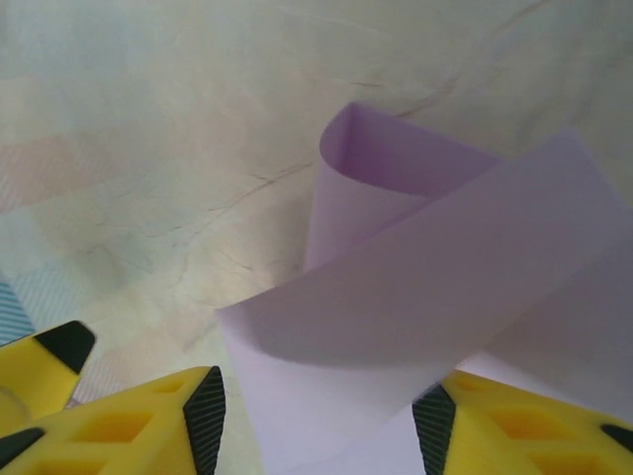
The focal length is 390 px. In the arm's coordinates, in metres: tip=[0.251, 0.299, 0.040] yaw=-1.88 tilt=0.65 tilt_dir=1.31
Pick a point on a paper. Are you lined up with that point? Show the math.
Paper: at (426, 287)
Where the gripper would land if lowered vertically: (380, 318)
Error right in the picture ≈ 0.017 m
Error up in the picture ≈ 0.026 m
Picture right, in the arm's axes = (cos(yaw), sin(yaw)) = (cos(-1.88), sin(-1.88)) = (-0.304, -0.953)
Picture up, in the arm's axes = (-sin(yaw), cos(yaw)) = (0.953, -0.304)
Move = error right * picture right + error up * picture up = 0.017 * (-0.304, -0.953) + 0.026 * (0.953, -0.304) = (0.020, -0.024) m
Target = tip + move = (0.251, 0.299) + (0.020, -0.024) = (0.271, 0.275) m
Length of the move = sqrt(0.020^2 + (-0.024)^2) = 0.031 m
Lined up (within 0.02 m)? 0.031 >= 0.02, so no
